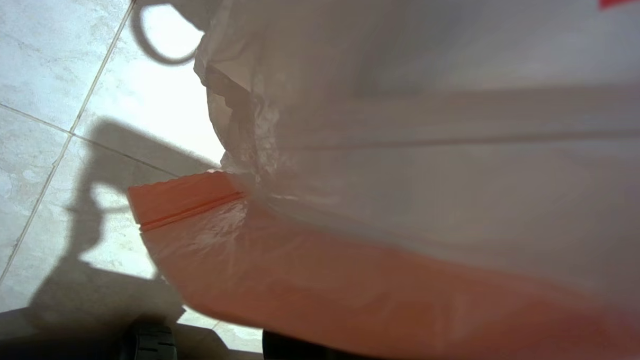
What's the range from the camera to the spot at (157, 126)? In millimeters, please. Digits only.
344
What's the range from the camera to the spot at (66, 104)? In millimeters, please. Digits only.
310
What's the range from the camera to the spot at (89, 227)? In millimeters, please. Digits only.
398
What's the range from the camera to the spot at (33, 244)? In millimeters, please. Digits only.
394
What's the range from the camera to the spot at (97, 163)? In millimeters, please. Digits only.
352
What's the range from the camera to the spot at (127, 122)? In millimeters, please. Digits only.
334
